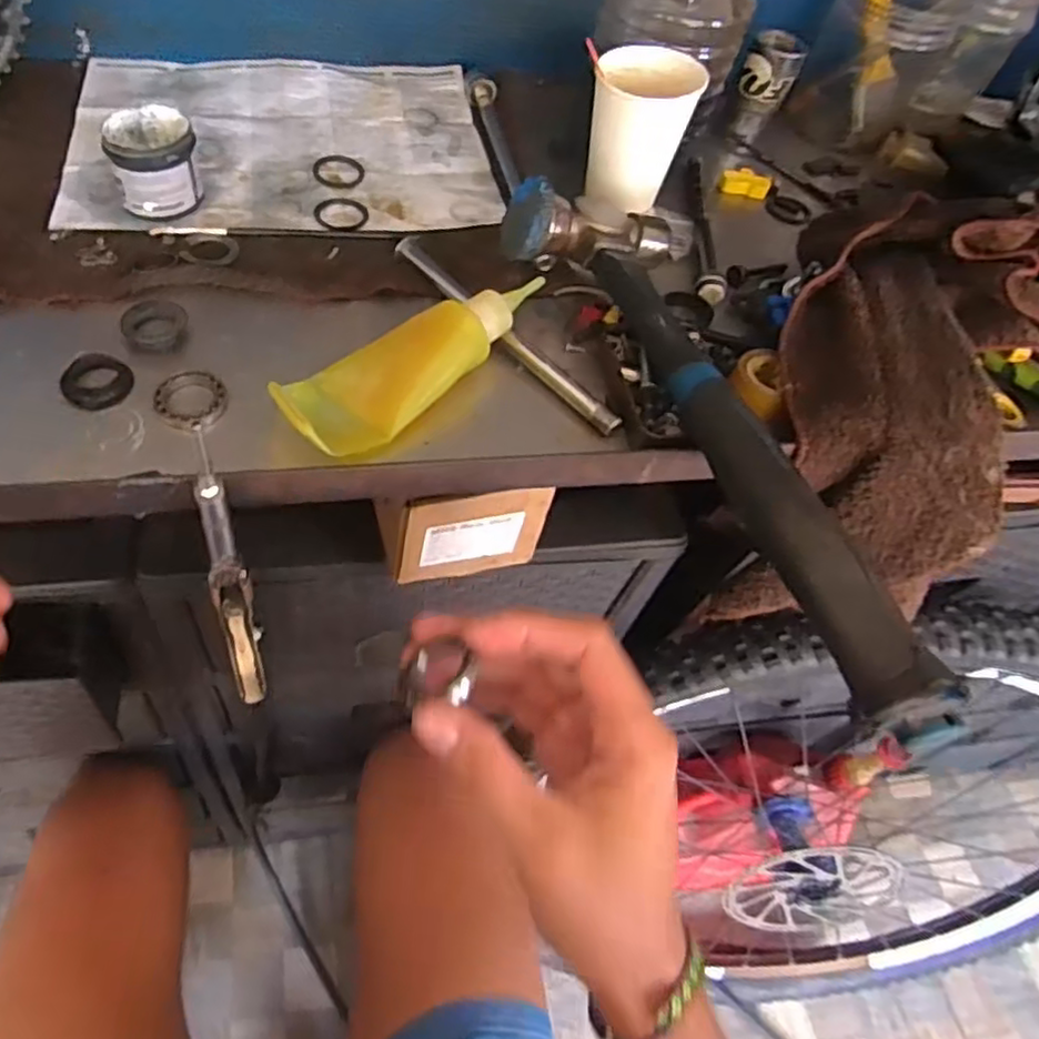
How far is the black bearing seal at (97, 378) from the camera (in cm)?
38.7
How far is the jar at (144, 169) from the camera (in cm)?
46.9
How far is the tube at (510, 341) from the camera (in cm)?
43.5
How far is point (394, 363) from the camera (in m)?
0.384
